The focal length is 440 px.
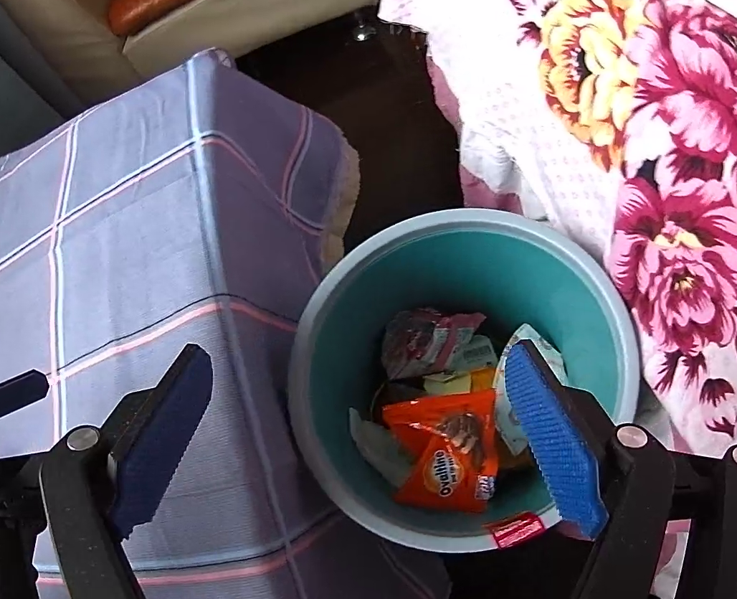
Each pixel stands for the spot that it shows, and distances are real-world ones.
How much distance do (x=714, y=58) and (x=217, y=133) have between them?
1.223 ft

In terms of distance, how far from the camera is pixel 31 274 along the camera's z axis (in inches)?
13.14

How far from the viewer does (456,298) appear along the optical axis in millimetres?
401

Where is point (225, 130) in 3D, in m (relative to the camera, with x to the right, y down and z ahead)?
(-0.127, -0.146, 0.353)

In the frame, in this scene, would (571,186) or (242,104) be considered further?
(242,104)

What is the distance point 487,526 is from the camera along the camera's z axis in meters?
0.25

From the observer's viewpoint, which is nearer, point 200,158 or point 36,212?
point 200,158

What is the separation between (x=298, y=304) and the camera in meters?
0.38

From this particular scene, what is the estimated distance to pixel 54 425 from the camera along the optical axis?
268 millimetres

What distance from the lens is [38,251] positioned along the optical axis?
342 mm

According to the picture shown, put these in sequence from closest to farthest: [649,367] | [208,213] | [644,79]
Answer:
[644,79] < [649,367] < [208,213]

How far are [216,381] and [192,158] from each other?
18.7cm

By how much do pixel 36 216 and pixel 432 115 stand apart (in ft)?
2.83

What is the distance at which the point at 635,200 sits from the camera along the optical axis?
0.716 ft

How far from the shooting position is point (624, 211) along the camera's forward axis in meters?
0.23

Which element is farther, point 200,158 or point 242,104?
point 242,104

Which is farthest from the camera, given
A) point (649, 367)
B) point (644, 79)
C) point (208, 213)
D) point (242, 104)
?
point (242, 104)

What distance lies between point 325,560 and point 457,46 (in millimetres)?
456

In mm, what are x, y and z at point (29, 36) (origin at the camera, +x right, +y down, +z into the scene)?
(-787, -566, 648)

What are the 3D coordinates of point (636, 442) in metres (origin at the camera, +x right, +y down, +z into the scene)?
(0.053, 0.031, 0.074)

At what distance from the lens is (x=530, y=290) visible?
0.35 metres

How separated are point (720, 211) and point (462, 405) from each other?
8.43 inches

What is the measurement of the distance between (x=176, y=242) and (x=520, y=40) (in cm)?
29.6
